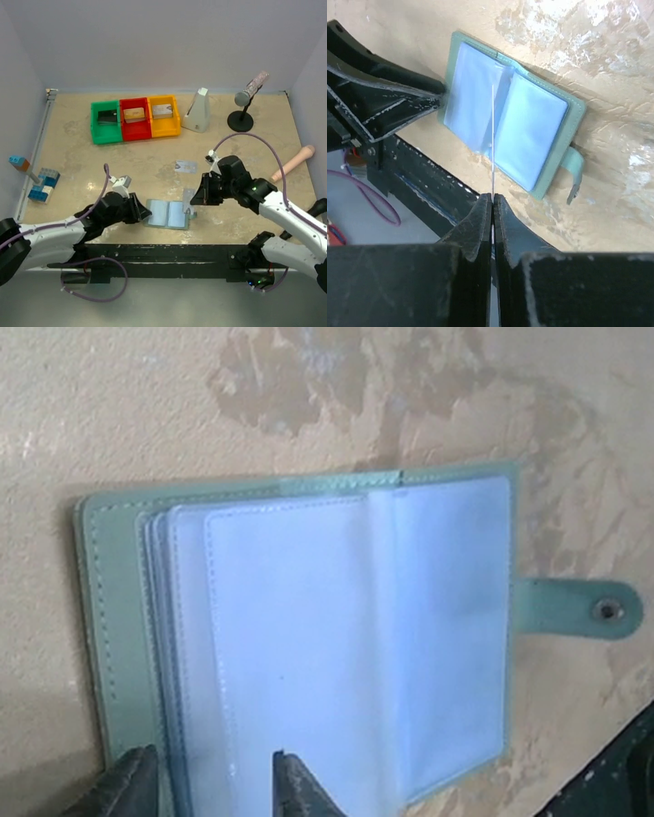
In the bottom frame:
The holder seen at [303, 687] is how far from the camera, in inches? Tell me briefly. About 7.0 in from the camera.
What distance separates the point at [526, 766] from the camera, in inches? Tell me briefly. Roughly 11.7 in.
I'd like to know how much farther the point at [569, 344] is than the point at [366, 429] from where the camera is. Report lengths in inches. Tell me briefly. Looks like 3.9 in.
What's the distance between the holder seen at [303, 687] and the point at [366, 429], in inches? Tell me briefly. Around 3.2 in, point to point.
Estimate the camera's range to the point at [465, 545]. Report lengths in inches. Tell me briefly. About 8.8 in from the camera.
